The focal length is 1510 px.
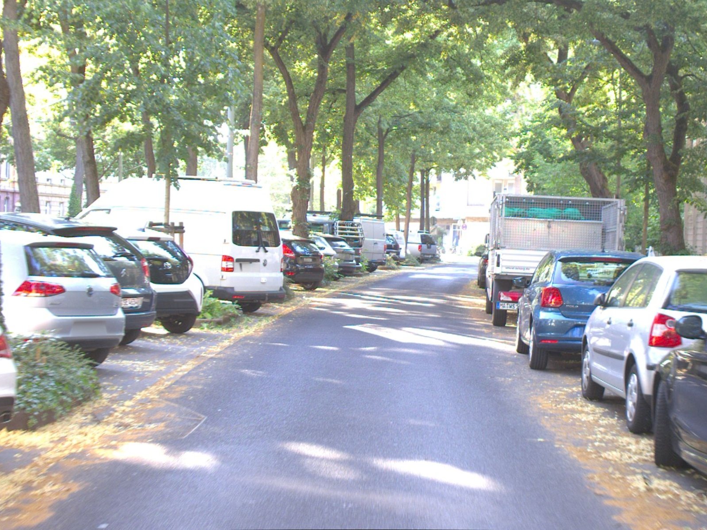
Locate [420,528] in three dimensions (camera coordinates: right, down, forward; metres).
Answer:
(0.36, 1.42, 8.20)

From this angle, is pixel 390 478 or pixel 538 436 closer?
pixel 390 478

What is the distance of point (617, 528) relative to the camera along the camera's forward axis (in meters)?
8.29

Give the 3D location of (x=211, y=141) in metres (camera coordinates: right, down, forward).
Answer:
(-2.38, -2.05, 25.36)

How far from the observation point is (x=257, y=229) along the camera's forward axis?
27.6m

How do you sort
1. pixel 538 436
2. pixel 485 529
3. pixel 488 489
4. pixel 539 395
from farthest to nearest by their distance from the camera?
pixel 539 395
pixel 538 436
pixel 488 489
pixel 485 529

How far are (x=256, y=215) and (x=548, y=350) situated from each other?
1086 centimetres

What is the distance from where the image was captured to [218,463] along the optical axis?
1046 cm

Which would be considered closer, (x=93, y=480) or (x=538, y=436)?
(x=93, y=480)

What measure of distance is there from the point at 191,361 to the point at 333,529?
34.5ft

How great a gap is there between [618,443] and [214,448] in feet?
10.4

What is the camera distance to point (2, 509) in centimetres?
862

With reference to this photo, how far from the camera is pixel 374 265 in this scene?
55289 millimetres

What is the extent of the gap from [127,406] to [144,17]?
12333 millimetres

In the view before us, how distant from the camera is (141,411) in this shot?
13.6 m

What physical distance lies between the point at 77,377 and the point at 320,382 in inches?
139

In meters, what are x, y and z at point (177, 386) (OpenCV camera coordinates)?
(-1.83, 1.25, 15.73)

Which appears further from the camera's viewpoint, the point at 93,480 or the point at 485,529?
the point at 93,480

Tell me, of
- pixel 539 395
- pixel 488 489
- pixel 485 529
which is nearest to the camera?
pixel 485 529

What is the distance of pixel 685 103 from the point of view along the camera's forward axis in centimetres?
3716

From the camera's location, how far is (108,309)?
1598cm

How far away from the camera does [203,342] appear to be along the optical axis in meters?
21.3

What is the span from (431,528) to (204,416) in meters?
5.43
